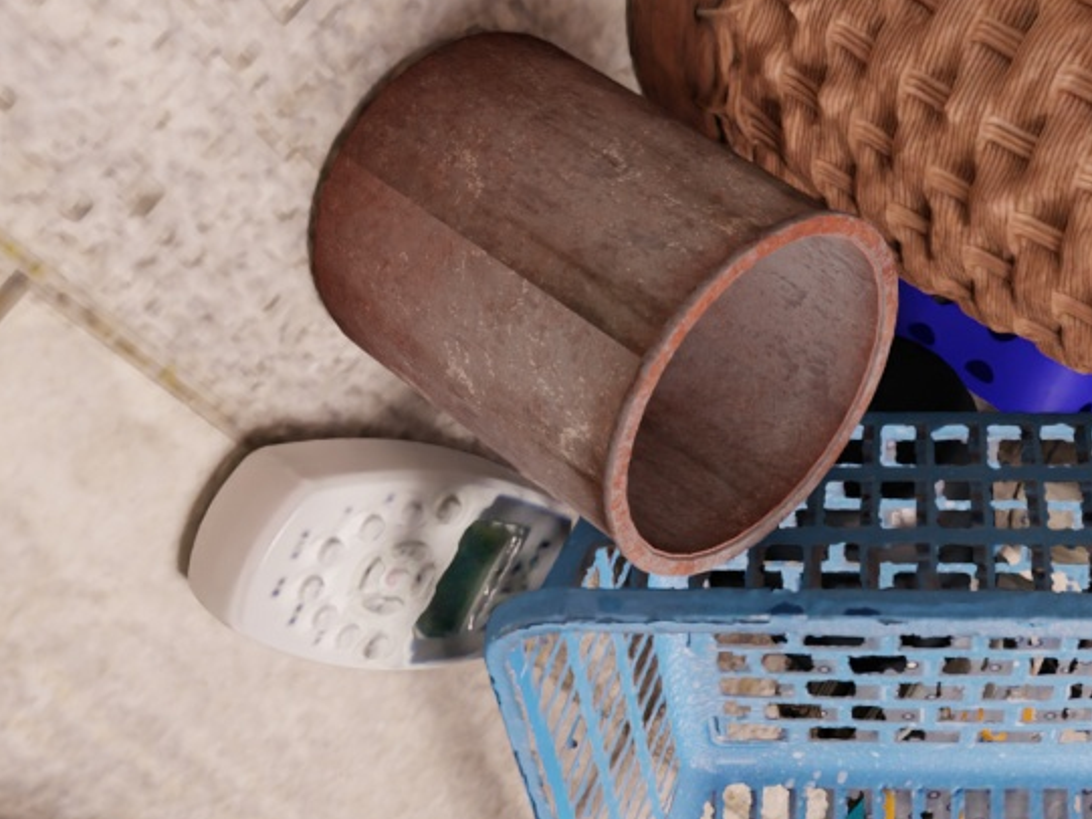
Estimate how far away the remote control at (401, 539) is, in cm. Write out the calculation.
Opposite edges: (211, 498), (544, 580)
True span parallel to the image plane ≈ 8.9 cm
Span in pixels = √((544 − 211)² + (580 − 498)²) = 343 px
Focal length ≈ 1850 px
Distance from the camera = focal length × true span / span in pixels = 1850 × 8.9 / 343 = 48.0 cm
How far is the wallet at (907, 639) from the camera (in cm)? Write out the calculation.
Opposite edges: (780, 715), (1029, 581)
True span parallel to the image plane ≈ 11.8 cm
Span in pixels = √((1029 − 780)² + (715 − 581)²) = 283 px
Distance from the camera = focal length × true span / span in pixels = 1850 × 11.8 / 283 = 77.1 cm
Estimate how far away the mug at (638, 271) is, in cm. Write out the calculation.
Opposite edges: (348, 121), (840, 451)
True span parallel to the image plane ≈ 14.0 cm
Span in pixels = √((840 − 348)² + (451 − 121)²) = 592 px
Distance from the camera = focal length × true span / span in pixels = 1850 × 14.0 / 592 = 43.8 cm
